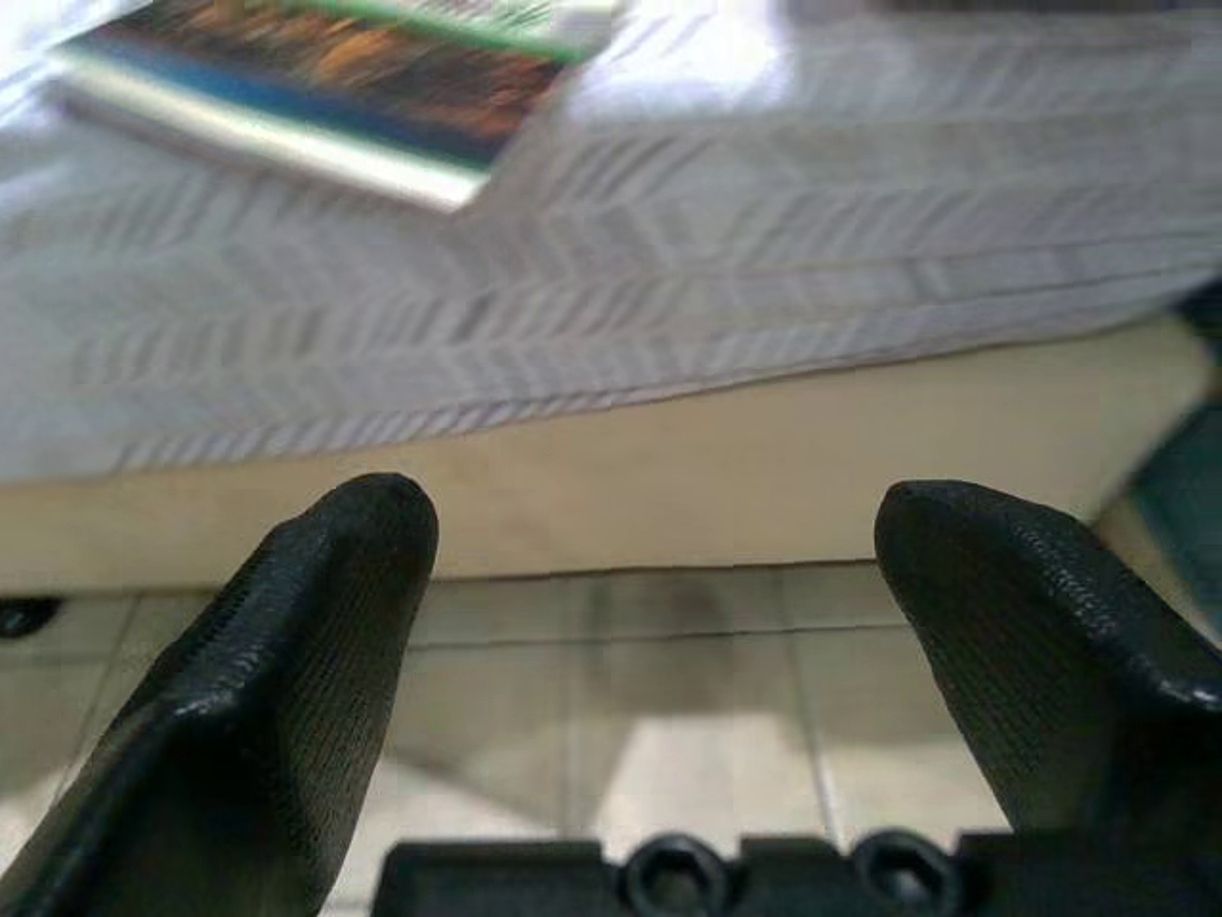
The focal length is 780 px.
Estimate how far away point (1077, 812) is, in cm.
6.6
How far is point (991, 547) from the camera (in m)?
0.077
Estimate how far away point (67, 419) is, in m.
0.424
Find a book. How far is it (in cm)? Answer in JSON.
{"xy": [323, 77], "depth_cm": 32.3}
